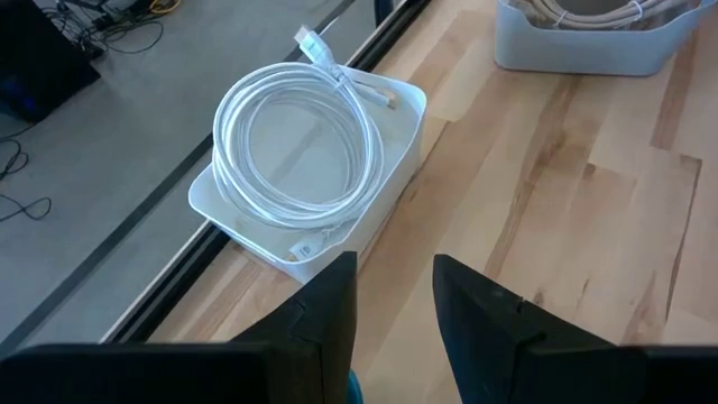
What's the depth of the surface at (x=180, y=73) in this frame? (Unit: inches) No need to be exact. 72
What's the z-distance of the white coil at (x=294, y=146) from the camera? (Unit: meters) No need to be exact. 0.39
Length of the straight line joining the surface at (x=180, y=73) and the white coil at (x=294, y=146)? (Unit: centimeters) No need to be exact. 179
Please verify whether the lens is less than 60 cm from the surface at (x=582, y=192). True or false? true
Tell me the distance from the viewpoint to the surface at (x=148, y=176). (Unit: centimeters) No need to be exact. 149
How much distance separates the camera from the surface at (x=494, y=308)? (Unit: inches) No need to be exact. 3
